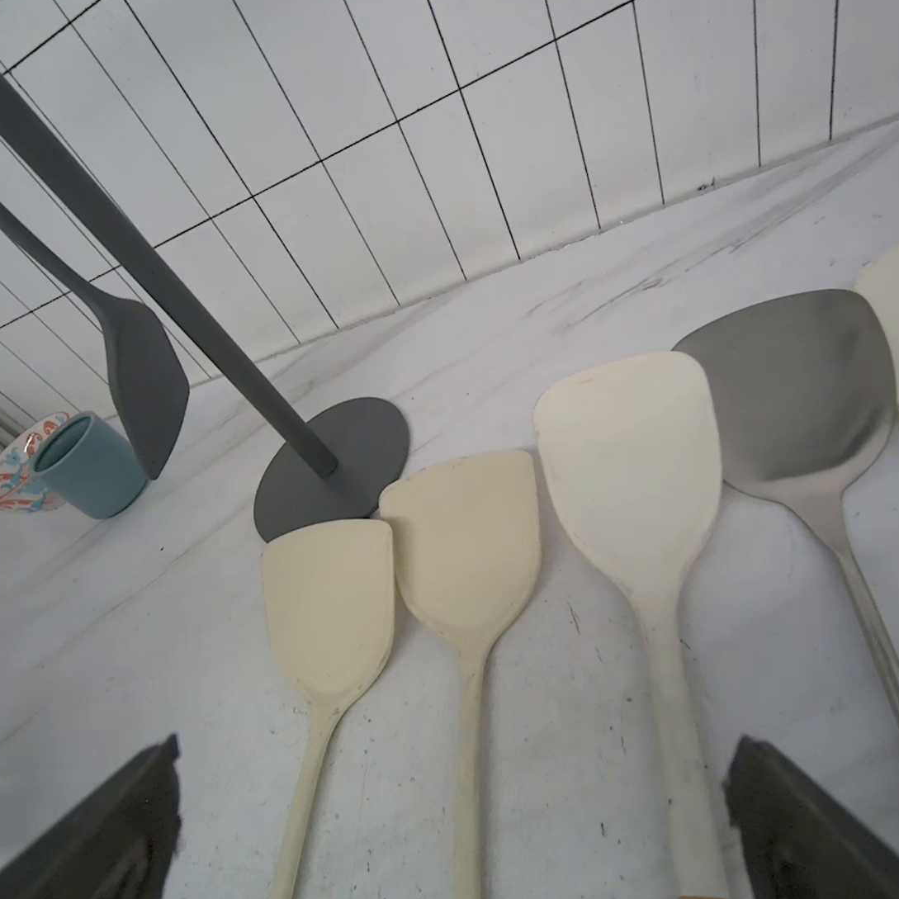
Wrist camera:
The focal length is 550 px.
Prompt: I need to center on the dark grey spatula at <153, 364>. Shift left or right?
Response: left

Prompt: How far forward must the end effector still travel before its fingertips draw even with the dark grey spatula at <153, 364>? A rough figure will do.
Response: 0.28 meters

